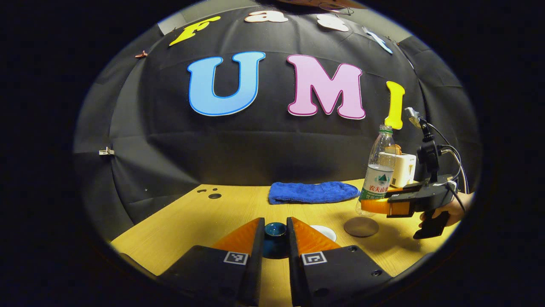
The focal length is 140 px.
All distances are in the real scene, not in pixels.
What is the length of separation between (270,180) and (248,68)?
53.6cm

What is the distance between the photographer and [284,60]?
1.345 ft

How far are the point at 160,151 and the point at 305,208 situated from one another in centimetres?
70.2

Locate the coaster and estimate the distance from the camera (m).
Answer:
(361, 227), 0.247 m

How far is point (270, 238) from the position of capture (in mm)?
107

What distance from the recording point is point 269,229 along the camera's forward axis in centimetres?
11.8

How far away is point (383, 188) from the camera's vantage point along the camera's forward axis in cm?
20.3

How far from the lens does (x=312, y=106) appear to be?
0.474 m

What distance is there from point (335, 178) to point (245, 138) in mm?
449

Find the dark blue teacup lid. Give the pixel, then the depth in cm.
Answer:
(275,244), 10.3 cm

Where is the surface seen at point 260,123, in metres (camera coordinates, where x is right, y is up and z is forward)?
(-0.054, 0.139, 0.494)

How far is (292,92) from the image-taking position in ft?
1.501

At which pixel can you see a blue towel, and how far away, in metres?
[313, 192], 0.508 metres

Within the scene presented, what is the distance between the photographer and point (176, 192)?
0.597m

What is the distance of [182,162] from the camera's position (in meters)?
0.545

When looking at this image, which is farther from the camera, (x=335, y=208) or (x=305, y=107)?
(x=305, y=107)

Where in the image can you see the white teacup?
(327, 232)

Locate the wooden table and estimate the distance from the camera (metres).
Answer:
[204, 221], 0.308 metres

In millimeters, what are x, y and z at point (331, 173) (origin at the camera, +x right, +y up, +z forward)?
(258, -89, 589)

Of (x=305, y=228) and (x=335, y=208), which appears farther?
(x=335, y=208)

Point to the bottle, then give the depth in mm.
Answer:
(379, 170), 207 mm

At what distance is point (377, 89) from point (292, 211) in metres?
0.709

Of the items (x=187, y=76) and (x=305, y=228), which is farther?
(x=187, y=76)
